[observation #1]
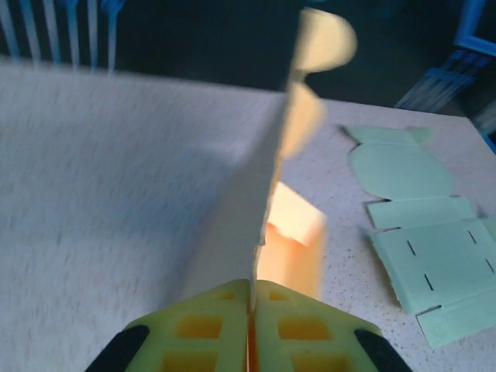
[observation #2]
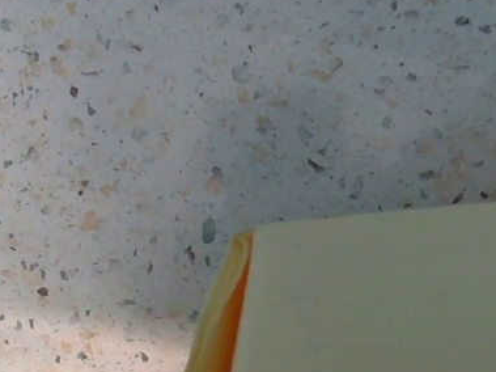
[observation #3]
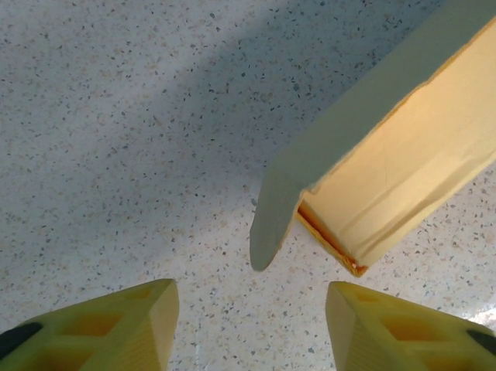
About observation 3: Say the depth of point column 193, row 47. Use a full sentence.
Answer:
The image puts point column 193, row 47 at a depth of 8.8 inches.
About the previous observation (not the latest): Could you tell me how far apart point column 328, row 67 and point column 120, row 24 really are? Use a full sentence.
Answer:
In the real scene, point column 328, row 67 and point column 120, row 24 are separated by 1.7 inches, point to point.
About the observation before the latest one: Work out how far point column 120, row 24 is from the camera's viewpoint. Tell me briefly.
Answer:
Point column 120, row 24 sits 4.3 inches from the camera.
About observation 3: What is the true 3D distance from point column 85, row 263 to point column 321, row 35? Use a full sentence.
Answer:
The distance separating point column 85, row 263 and point column 321, row 35 is roughly 9.4 inches.
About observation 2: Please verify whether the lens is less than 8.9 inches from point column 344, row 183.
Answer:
Yes.
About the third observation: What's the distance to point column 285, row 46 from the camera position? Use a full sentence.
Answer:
The distance between the lens and point column 285, row 46 is 8.4 inches.
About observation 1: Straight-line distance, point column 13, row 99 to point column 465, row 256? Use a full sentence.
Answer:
The distance from point column 13, row 99 to point column 465, row 256 is 23.2 inches.
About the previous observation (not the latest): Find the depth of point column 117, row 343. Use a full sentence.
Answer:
Point column 117, row 343 has a depth from the camera of 4.5 inches.
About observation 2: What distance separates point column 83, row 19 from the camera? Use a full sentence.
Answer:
The distance from the camera to point column 83, row 19 is 4.3 inches.
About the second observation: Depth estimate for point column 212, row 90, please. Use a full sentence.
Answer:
From where the picture was taken, point column 212, row 90 is about 4.3 inches away.
